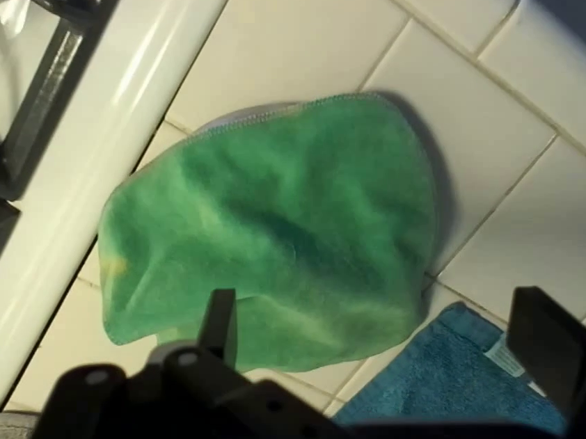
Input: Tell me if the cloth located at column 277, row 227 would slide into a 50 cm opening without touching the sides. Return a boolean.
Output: True
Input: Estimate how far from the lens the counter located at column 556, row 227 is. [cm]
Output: 31.5 cm.
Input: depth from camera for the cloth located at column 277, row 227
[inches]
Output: 10.0 in.
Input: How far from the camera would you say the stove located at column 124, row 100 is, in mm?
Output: 275 mm.
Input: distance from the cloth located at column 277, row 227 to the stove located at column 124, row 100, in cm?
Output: 11.0 cm.
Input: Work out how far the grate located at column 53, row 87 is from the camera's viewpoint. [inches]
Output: 10.5 in.
